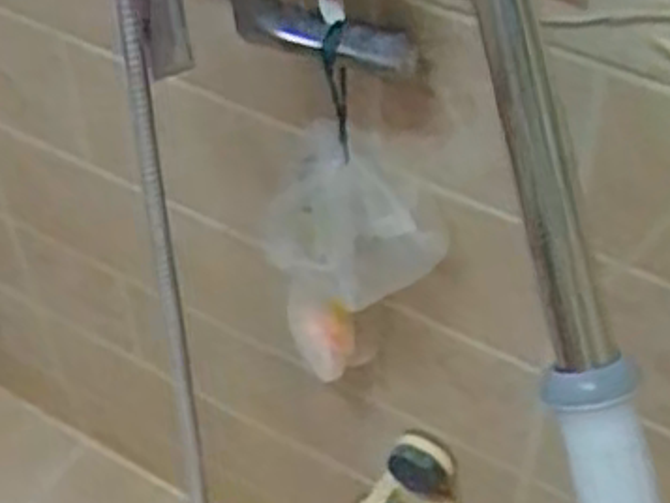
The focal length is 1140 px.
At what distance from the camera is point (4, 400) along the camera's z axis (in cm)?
146.3

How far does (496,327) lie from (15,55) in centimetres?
45.8

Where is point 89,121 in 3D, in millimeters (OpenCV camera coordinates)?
(-208, -111, 968)

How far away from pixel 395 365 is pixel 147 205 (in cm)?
26.4

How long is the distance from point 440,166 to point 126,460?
2.489ft

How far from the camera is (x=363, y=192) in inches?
31.79

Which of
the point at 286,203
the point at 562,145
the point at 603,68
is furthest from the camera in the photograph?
the point at 286,203

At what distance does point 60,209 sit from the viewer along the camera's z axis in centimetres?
111.8

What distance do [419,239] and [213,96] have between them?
0.649ft

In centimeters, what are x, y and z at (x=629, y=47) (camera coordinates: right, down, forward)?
(16.5, -11.4, 63.6)

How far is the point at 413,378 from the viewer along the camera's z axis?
103.3 cm

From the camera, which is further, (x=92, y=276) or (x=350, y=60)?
(x=92, y=276)

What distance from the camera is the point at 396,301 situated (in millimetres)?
925

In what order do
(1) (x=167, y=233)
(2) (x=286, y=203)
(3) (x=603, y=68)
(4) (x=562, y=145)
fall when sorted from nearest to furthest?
1. (4) (x=562, y=145)
2. (3) (x=603, y=68)
3. (2) (x=286, y=203)
4. (1) (x=167, y=233)

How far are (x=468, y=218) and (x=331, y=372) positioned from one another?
21.6cm

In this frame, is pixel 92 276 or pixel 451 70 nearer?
pixel 451 70

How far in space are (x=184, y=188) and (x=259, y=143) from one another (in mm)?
105

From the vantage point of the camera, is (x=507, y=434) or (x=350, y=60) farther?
(x=507, y=434)

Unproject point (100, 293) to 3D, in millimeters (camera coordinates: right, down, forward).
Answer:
(-247, 44, 1203)

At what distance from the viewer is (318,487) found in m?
1.209

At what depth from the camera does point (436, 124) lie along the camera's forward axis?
2.508 feet

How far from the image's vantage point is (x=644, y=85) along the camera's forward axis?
0.644 metres

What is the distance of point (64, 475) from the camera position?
4.699 ft
